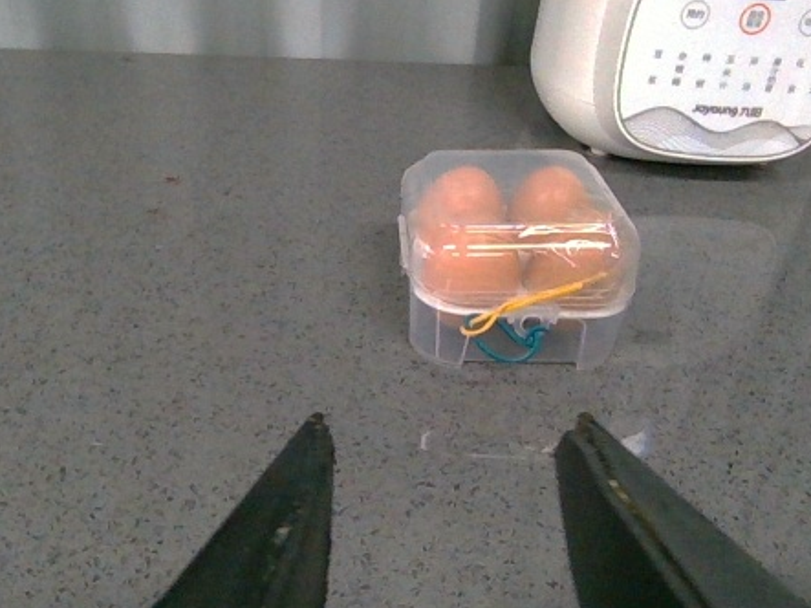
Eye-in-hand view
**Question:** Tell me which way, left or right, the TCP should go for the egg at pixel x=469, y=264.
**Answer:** right

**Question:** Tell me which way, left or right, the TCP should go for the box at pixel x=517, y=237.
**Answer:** right

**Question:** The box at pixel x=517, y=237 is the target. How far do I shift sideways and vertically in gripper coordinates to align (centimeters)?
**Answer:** right: 4.9, down: 6.4

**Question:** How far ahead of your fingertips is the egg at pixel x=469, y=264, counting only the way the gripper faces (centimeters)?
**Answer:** 18.8

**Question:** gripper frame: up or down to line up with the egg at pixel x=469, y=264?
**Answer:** down

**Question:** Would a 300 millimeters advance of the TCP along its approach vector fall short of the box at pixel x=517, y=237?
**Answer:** no

